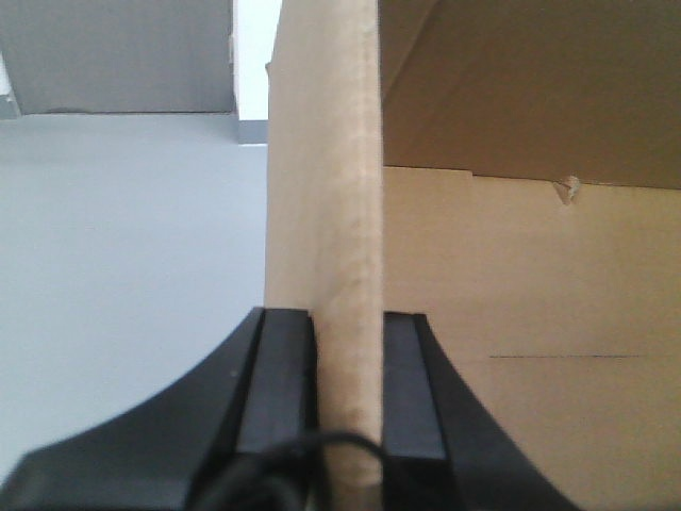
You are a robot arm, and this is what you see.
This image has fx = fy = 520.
Pixel <148, 276> and pixel <564, 142>: which of them is farther from the lens? Answer: Pixel <148, 276>.
In this picture, how far from the camera is pixel <601, 389>? (in inches) Answer: Maybe 14.1 in.
dist pixel <601, 389> to pixel <356, 443>? (in inches) Answer: 13.5 in or so.
Depth of pixel <388, 422> from the viewer? (in inches) Answer: 3.1 in, roughly.
How far is pixel <421, 257> from me, looking through this camera? (in inches) Answer: 14.2 in.
ok so pixel <467, 91> and pixel <356, 443>, which one is further away from the camera in this shot Answer: Pixel <467, 91> is farther.
